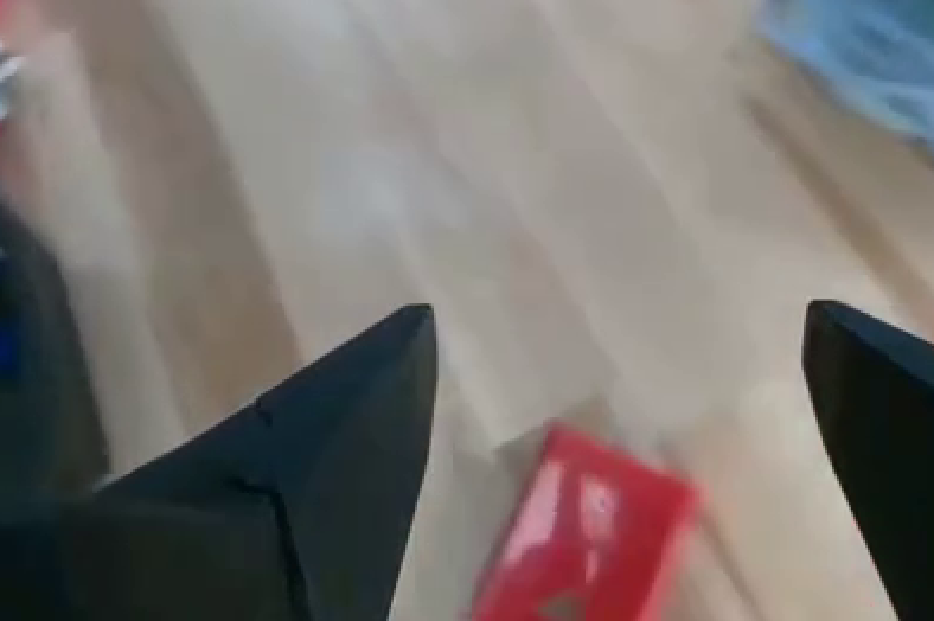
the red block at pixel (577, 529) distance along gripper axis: 59 mm.
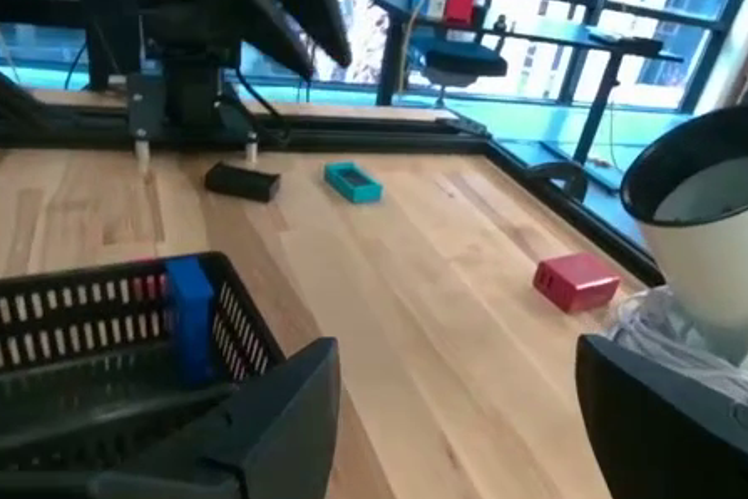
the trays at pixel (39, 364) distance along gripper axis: 153 mm.
